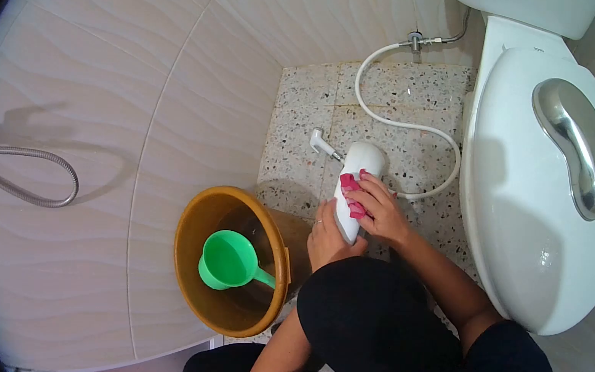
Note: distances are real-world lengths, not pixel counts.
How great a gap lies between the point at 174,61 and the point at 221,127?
263mm

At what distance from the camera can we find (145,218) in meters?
0.480

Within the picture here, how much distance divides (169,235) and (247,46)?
659 mm

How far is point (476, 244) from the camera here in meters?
0.226

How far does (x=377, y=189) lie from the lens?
1.334 ft

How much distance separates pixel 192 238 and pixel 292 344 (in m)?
0.389

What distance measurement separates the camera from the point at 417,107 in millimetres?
645

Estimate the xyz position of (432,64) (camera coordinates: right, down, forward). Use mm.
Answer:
(453, -421, 623)

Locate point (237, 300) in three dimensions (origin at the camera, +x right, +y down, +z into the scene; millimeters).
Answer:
(-163, 302, 554)

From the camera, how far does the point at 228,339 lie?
831 mm

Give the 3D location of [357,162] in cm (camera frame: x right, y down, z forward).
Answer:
(12.4, -5.0, 47.7)

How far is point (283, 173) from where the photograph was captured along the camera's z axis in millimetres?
827

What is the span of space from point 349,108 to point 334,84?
11.8cm

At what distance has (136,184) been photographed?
1.494ft

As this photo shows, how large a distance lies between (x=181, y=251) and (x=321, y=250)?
39.6cm

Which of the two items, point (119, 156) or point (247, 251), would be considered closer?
point (119, 156)

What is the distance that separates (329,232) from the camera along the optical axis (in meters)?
0.392

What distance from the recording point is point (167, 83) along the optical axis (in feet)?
1.593

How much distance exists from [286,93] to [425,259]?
76.5cm
